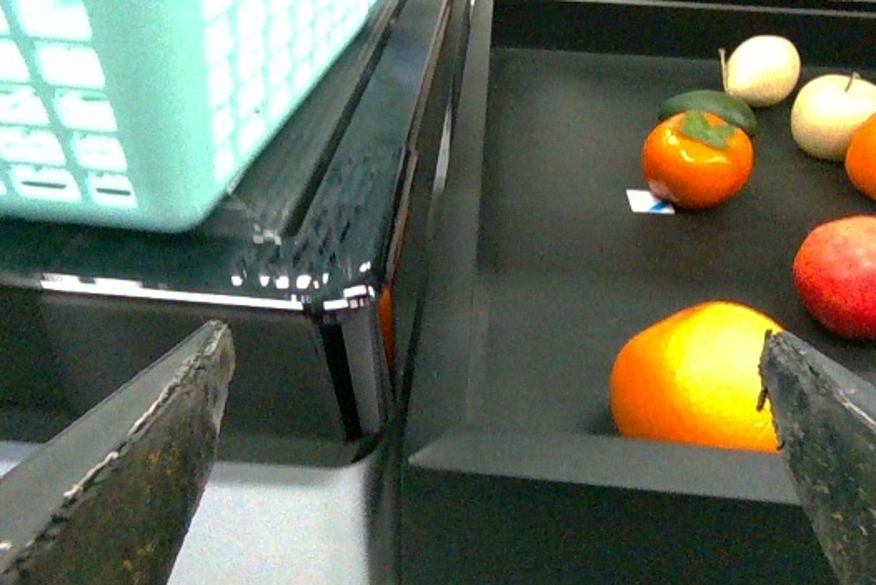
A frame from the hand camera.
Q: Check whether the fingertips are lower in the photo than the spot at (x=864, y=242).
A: Yes.
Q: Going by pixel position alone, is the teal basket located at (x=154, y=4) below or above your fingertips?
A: Above.
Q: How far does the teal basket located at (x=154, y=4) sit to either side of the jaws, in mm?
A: 74 mm left.
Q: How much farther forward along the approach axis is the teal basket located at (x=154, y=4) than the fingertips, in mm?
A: 80 mm.
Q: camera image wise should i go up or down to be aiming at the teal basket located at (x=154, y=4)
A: Up.
